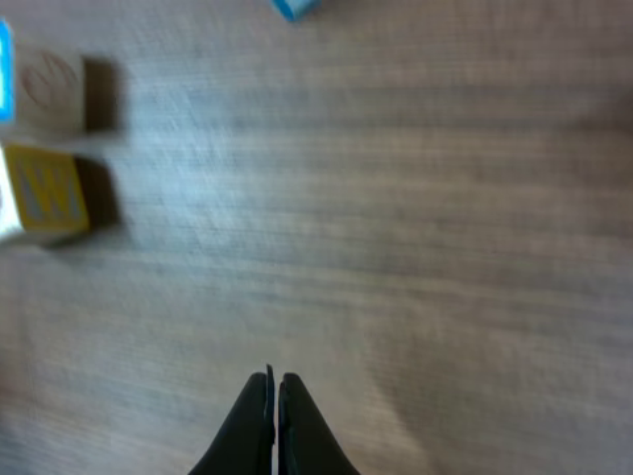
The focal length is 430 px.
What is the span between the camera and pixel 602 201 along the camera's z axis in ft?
0.38

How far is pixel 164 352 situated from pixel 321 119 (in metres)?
0.10

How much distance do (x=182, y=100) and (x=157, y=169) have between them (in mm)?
25

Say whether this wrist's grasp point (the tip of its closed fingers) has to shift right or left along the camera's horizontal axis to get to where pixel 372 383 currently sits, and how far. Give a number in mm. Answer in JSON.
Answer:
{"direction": "right", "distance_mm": 26}

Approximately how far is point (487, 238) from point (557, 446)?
5.9cm

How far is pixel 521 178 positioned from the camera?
0.12m

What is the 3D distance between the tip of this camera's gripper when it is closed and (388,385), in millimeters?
49

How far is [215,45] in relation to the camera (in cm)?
14.0

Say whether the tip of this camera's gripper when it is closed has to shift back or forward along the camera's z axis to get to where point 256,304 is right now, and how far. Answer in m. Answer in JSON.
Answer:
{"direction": "forward", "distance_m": 0.046}

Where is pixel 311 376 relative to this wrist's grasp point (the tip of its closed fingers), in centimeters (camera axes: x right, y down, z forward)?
(0.8, 1.0, 4.2)

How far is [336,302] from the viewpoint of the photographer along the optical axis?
5.26 inches

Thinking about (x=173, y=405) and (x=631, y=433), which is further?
(x=173, y=405)

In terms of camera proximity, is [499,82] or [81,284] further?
[81,284]

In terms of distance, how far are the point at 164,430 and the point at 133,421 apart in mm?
13

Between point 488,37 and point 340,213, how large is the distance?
63 mm

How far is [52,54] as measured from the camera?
0.14m

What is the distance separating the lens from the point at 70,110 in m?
0.14

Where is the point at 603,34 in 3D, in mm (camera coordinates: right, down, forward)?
(72, -51, 115)

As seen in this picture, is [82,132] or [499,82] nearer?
[499,82]

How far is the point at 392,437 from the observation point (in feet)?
0.43

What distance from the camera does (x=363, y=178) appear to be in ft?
0.43

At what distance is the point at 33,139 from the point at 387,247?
12.7 cm

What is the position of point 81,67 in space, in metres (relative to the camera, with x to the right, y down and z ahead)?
(-0.086, -0.062, 0.148)

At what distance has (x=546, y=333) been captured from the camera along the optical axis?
0.12 metres

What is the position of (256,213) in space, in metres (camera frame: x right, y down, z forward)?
(-0.020, -0.008, 0.139)
